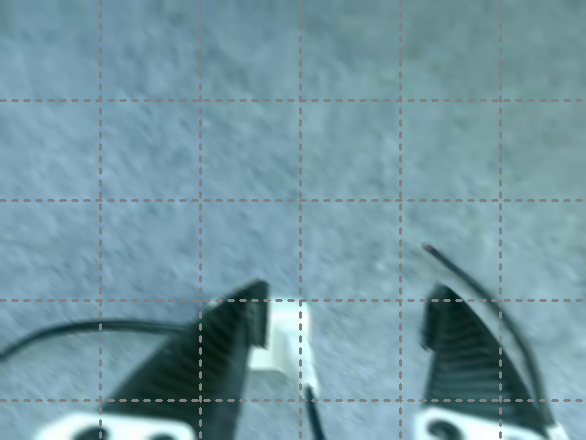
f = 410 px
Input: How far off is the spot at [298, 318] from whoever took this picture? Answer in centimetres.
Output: 19.2 centimeters
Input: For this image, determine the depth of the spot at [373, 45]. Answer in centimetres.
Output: 18.2 centimeters
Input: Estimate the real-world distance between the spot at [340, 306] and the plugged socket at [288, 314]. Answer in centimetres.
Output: 3.1 centimeters
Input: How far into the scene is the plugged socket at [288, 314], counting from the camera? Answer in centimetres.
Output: 19.2 centimeters
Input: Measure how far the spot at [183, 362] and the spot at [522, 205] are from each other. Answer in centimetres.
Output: 17.2 centimeters
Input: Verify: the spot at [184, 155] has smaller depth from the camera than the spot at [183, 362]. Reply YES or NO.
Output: NO
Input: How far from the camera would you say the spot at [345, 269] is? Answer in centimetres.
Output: 20.6 centimeters
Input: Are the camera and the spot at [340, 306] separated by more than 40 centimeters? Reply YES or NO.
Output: NO
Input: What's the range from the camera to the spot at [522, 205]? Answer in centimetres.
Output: 19.7 centimeters
